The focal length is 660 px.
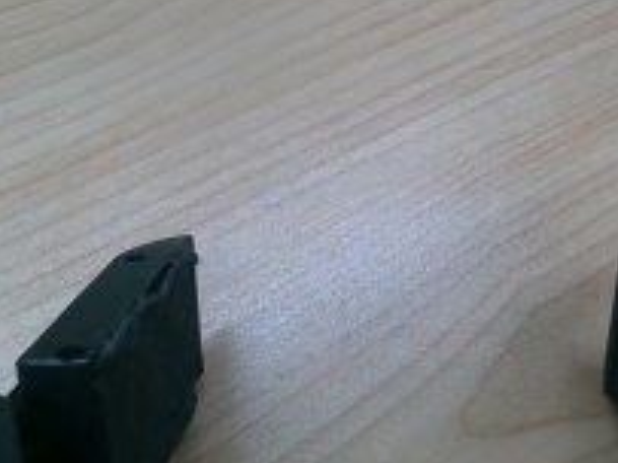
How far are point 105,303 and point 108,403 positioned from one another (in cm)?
1.3

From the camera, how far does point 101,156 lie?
130mm

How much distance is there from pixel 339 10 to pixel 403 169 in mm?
45

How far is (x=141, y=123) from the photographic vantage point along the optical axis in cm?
13.4

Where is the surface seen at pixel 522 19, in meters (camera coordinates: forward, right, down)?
(0.145, 0.047, -0.047)

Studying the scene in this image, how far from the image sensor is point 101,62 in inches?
5.61

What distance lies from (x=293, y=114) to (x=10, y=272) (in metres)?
0.060

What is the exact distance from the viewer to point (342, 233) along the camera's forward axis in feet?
0.392

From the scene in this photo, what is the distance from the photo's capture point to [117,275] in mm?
82

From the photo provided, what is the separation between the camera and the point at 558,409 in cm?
10.2

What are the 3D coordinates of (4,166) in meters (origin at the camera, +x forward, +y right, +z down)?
(0.129, -0.058, -0.012)

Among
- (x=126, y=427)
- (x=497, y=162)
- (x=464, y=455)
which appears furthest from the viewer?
(x=497, y=162)

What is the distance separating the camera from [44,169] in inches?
5.06

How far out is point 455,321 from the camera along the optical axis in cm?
11.0

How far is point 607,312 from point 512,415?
2.6cm

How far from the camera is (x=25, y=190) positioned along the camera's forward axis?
0.414ft

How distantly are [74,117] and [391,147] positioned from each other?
6.3 centimetres

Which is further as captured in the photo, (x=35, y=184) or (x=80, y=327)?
(x=35, y=184)

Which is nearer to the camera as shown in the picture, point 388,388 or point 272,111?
point 388,388

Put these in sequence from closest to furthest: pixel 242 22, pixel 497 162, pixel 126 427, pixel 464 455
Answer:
pixel 126 427 → pixel 464 455 → pixel 497 162 → pixel 242 22

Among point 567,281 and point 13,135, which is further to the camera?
point 13,135

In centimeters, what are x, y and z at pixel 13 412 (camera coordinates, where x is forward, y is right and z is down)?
(6.6, -2.9, 1.8)

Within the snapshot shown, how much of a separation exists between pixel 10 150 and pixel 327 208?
6.3cm
